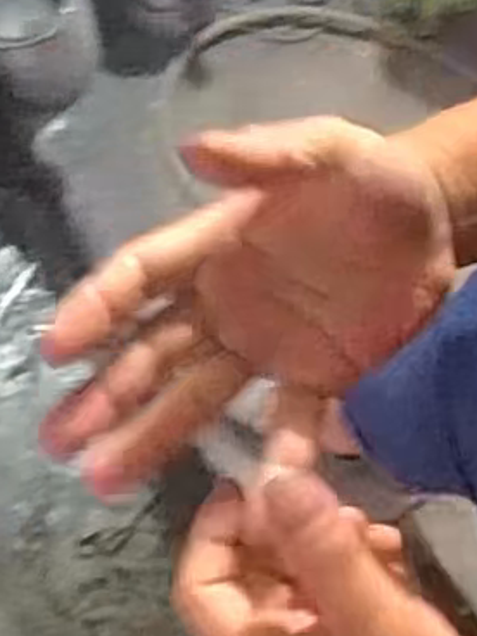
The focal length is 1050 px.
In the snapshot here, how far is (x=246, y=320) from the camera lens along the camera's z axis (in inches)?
14.74

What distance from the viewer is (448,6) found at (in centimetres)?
145.0

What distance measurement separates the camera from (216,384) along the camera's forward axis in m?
0.375

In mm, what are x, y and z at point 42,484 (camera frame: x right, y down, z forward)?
(-303, 253, 1653)

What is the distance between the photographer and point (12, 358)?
1.697 meters

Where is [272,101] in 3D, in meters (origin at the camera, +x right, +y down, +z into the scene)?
(0.050, -0.320, 1.522)

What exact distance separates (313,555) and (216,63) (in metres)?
1.293

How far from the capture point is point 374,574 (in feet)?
1.131

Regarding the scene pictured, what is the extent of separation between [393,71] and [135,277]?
125.4cm

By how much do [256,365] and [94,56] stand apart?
3.920ft

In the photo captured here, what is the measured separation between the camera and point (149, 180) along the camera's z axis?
154.7cm

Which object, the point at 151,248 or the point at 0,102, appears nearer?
the point at 151,248

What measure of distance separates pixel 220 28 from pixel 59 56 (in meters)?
0.259

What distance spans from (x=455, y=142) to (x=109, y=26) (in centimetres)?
117.0

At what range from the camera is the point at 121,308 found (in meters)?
0.357

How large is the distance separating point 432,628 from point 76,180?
1.258m

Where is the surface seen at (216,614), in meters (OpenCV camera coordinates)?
(-0.007, 0.098, 0.364)

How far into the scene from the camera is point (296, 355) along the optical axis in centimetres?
38.3

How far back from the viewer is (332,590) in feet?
1.106
